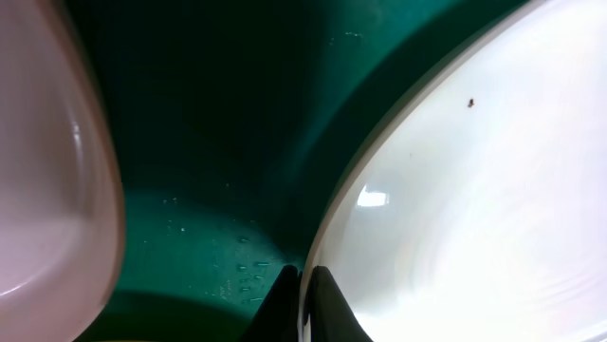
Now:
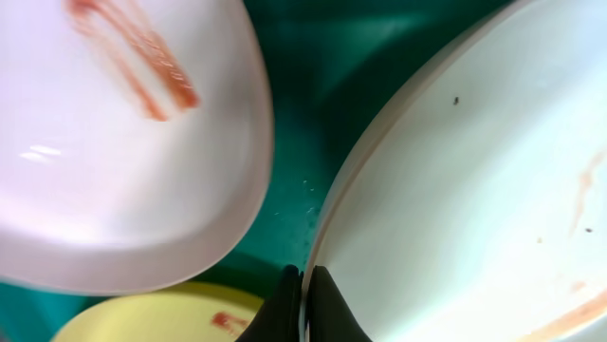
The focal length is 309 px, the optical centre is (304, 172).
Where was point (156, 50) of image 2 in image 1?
out of view
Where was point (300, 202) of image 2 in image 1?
[218, 213]
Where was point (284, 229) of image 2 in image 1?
[200, 254]
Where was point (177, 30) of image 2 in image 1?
out of view
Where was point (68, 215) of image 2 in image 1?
out of view
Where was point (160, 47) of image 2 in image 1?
out of view
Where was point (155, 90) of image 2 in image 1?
out of view
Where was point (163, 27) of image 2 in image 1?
out of view
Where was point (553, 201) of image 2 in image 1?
out of view
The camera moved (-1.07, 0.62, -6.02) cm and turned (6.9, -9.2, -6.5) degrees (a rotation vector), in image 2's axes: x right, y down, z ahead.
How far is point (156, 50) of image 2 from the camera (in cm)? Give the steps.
In image 1: out of view, so can't triangulate
Depth: about 11.6 cm
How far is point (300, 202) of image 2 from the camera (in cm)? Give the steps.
In image 1: (218, 213)
Lens distortion: small
Corrected for the turn = (218, 213) rotated by (-6.9, 9.2, 6.5) degrees = (262, 242)
Parallax in y = 242 - 202 = 40 px
Pixels from centre = 242 - 172 = 70 px
Depth = (focal length * move down - pixels from centre * move ahead) / parallax = (309 * 0.62 - 70 * (-6.02)) / 40 = (191.58 - (-421.4)) / 40 = 612.98 / 40 = 15.3 cm
